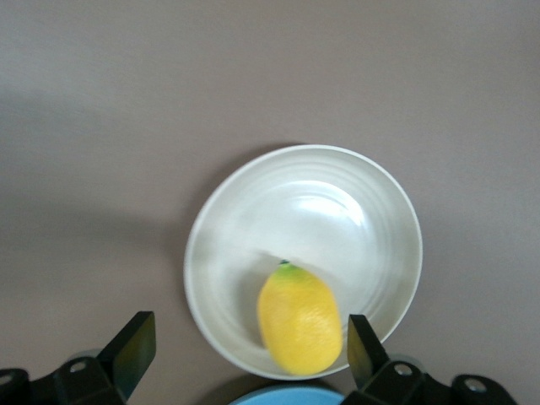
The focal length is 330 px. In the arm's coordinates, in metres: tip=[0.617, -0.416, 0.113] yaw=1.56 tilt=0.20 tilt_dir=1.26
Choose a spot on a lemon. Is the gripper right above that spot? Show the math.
Lemon: pixel (297, 307)
Going straight down, the gripper lands at: (235, 263)
Gap right in the image ≈ 0.040 m
Gap up in the image ≈ -0.020 m
Image right, in the arm's axes = (cos(yaw), sin(yaw)) = (cos(1.56), sin(1.56)) = (0.011, 1.000)
Image up, in the arm's axes = (-sin(yaw), cos(yaw)) = (-1.000, 0.011)
Move = gap right × image right + gap up × image up = 0.040 × (0.011, 1.000) + (-0.020) × (-1.000, 0.011) = (0.020, 0.040) m
New position = tip + move = (0.617, -0.416) + (0.020, 0.040) = (0.637, -0.376) m
Length of the move = √(0.020² + 0.040²) = 0.045 m
Lined up (within 0.02 m)? 0.045 ≥ 0.02, so no
